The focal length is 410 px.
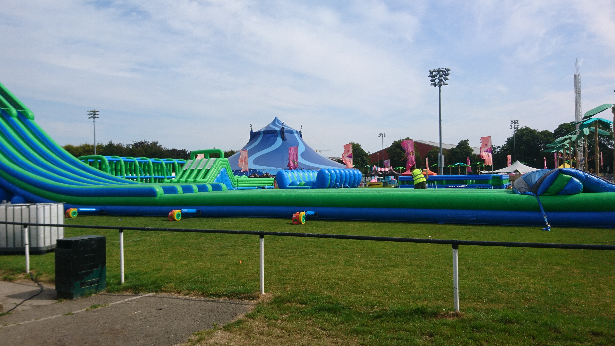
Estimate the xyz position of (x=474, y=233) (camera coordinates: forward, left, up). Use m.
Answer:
(10.08, -3.96, -1.44)

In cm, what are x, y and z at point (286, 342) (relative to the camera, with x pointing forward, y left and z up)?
(371, 19, -153)

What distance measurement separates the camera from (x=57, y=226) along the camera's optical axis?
6096 mm

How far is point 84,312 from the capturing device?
461 cm

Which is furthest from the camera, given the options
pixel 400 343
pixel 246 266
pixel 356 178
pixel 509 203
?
pixel 356 178

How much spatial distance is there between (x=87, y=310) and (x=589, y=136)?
39079 mm

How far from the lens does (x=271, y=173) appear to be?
49763 millimetres

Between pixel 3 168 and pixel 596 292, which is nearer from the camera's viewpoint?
pixel 596 292

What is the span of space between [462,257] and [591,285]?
6.13 feet

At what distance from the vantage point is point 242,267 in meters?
6.61

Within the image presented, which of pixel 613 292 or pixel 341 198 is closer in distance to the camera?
pixel 613 292

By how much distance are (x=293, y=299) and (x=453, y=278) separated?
1.80 meters

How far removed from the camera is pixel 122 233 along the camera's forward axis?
5632mm

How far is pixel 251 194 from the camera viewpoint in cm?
1436

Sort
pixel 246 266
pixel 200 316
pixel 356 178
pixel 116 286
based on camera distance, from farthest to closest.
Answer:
1. pixel 356 178
2. pixel 246 266
3. pixel 116 286
4. pixel 200 316

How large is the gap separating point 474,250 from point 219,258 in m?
4.68

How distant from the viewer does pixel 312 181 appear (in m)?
28.2

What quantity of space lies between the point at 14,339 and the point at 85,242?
59.0 inches

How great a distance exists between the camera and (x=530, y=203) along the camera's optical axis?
36.9 ft

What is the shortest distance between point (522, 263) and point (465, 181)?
69.5ft

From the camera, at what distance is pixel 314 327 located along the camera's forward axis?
13.3ft

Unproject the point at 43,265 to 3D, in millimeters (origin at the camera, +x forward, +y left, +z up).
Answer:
(6932, 4598, -1616)

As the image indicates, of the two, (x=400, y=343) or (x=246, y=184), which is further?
(x=246, y=184)
